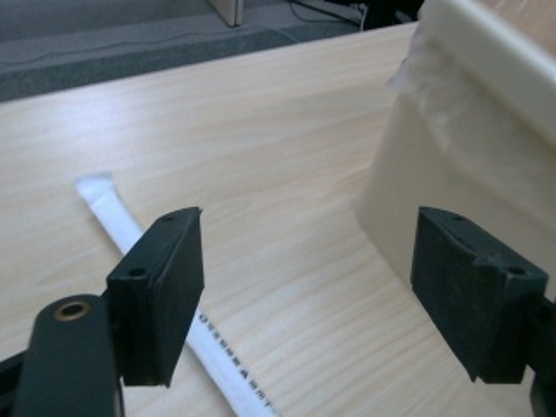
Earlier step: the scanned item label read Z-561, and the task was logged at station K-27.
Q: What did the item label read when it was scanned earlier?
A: The scanned item label read Z-561.
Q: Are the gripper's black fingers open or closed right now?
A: The gripper's fingers are open, with a wide gap between them.
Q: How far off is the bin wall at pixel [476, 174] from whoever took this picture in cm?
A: It's roughly 15.4 centimetres from the lens.
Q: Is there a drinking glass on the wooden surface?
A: No, none is visible.
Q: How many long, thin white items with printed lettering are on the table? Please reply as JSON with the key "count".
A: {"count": 1}
